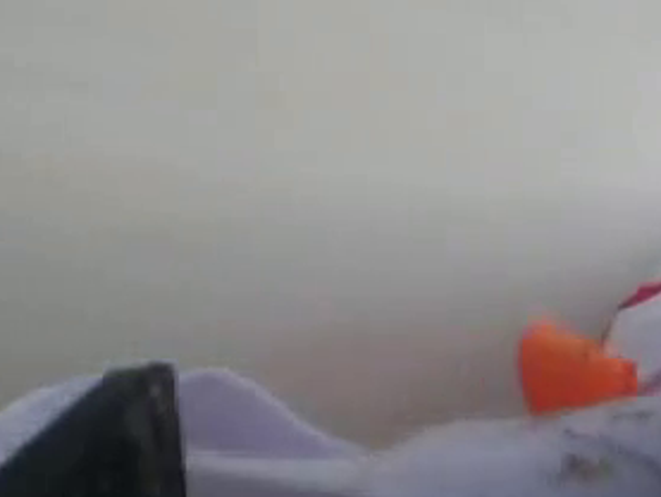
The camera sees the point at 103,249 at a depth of 38 centimetres.
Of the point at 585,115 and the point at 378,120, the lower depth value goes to the point at 378,120.
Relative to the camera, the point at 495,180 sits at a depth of 50 centimetres.
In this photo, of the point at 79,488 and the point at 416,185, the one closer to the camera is the point at 79,488.
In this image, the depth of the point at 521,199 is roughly 51 centimetres.
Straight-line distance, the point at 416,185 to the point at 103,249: 14 centimetres.
